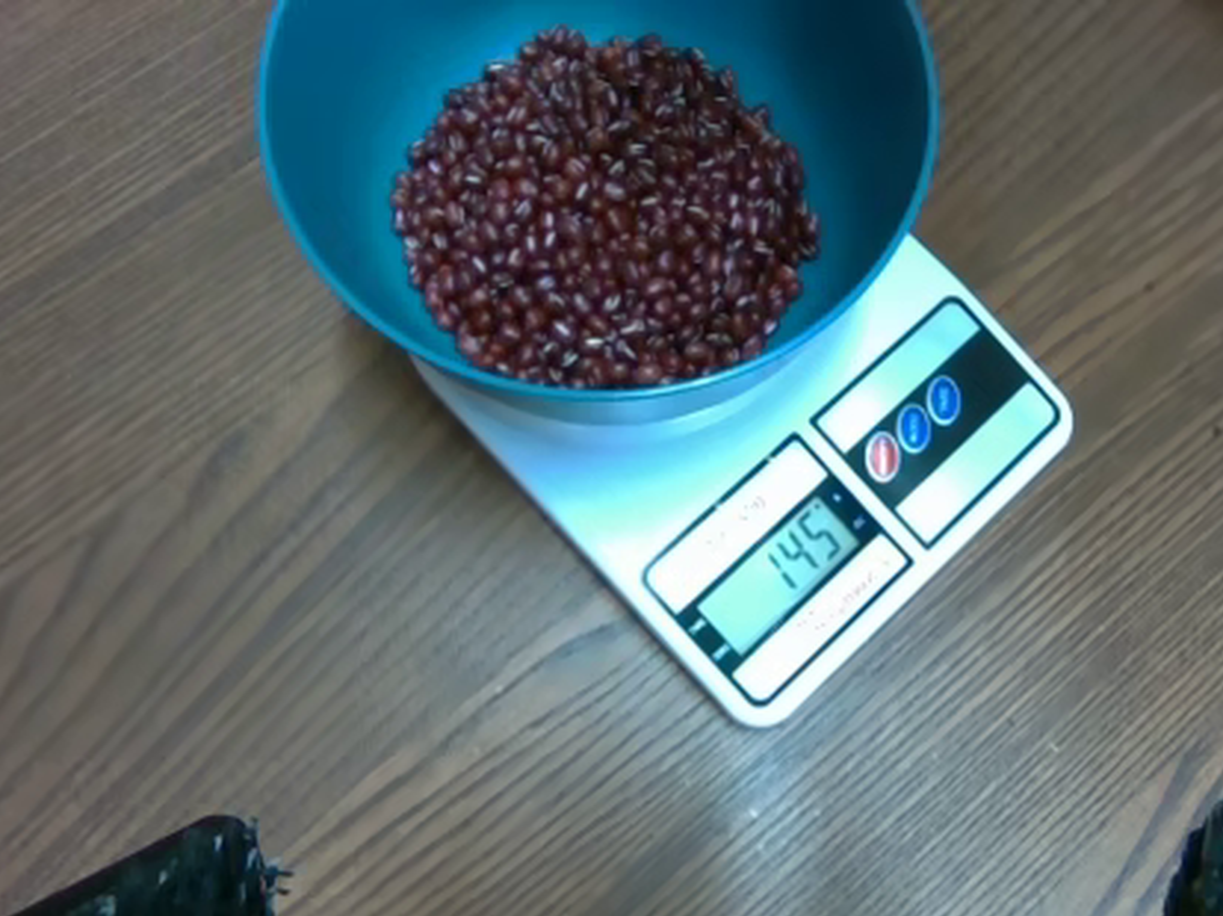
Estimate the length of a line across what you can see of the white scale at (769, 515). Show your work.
Actual size ~ 14.9 cm
Edges: (589, 555), (921, 248)
Size in the image = sqrt((921 - 589)**2 + (555 - 248)**2) = 452 px
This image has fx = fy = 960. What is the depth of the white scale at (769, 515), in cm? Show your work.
Distance = focal length * actual size / size in the image = 960 * 14.9 / 452 = 31.6 cm
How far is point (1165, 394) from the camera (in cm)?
33.8
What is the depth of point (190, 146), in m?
0.336
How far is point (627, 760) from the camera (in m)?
0.295
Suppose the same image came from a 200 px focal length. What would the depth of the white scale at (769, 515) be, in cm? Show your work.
Distance = focal length * actual size / size in the image = 200 * 14.9 / 452 = 6.6 cm
